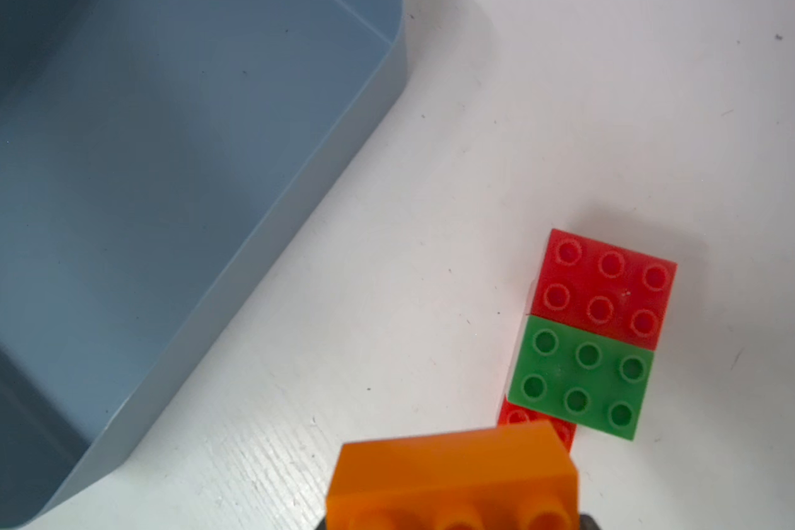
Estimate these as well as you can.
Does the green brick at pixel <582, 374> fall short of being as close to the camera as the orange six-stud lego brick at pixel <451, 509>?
Yes.
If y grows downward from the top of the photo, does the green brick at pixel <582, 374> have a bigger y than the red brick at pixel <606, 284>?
Yes.
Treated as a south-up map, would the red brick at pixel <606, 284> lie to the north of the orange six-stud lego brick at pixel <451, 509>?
No.
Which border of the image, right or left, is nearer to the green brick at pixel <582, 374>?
Right.
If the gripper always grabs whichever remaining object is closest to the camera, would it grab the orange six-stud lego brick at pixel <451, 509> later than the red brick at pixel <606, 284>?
No.
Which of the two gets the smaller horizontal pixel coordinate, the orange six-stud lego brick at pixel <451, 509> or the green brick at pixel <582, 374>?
The orange six-stud lego brick.
